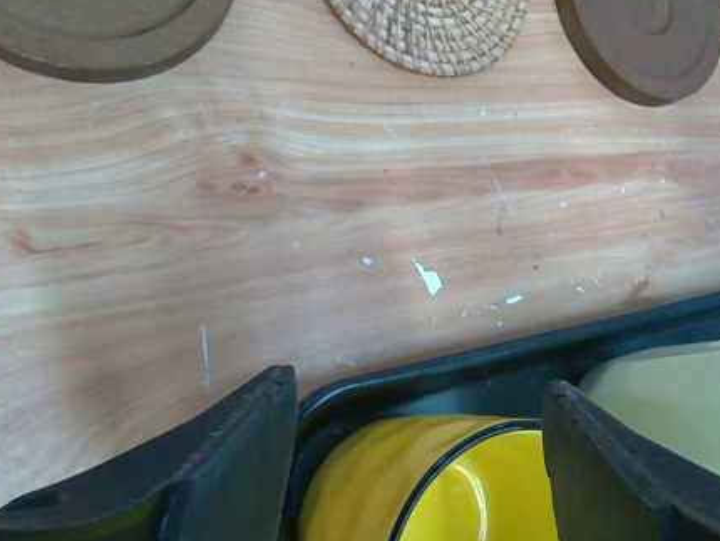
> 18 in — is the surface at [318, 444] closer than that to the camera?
yep
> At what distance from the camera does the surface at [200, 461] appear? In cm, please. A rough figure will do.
9 cm
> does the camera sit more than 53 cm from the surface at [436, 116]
nope
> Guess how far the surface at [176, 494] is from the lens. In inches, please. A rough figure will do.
3 in
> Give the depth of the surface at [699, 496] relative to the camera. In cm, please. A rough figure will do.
8 cm
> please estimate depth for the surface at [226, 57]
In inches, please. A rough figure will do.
10 in
